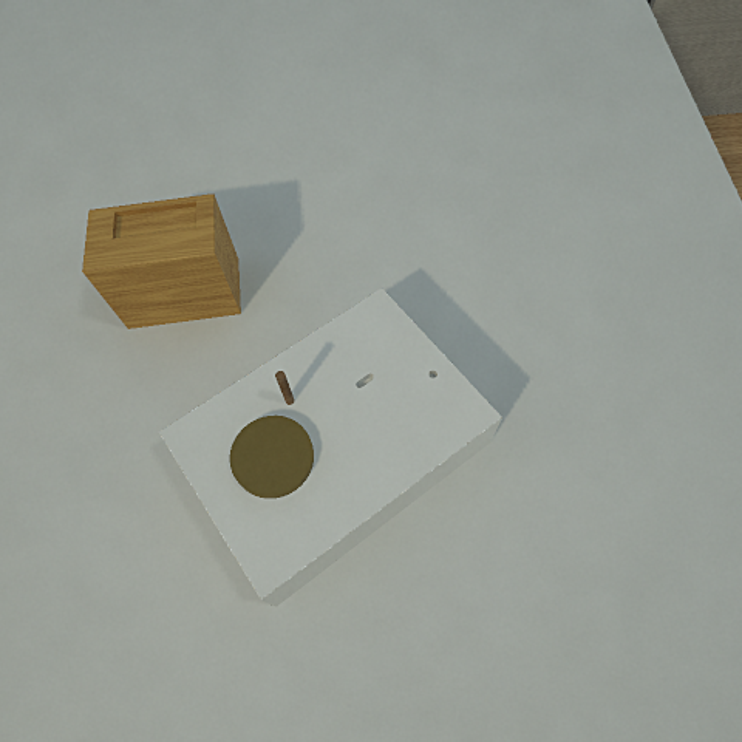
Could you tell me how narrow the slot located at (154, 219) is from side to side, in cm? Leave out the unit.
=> 2.1
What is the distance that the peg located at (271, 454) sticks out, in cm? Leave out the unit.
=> 0.6
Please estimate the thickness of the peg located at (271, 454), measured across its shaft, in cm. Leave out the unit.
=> 4.4
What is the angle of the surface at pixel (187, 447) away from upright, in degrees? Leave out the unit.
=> 90
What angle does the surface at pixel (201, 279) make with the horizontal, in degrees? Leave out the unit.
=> 90
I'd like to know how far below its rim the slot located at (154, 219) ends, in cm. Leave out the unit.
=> 0.4
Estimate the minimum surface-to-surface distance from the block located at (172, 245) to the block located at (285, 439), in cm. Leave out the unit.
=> 6.6
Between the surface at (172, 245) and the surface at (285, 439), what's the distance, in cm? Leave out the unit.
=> 13.8
